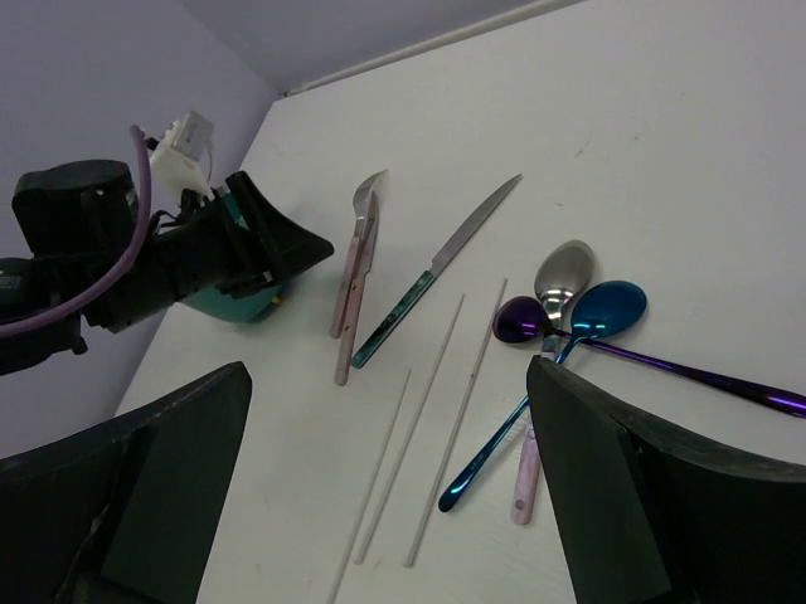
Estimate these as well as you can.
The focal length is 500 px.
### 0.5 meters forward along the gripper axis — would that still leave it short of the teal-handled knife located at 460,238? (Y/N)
N

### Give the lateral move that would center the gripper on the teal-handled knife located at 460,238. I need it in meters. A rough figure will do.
0.06 meters right

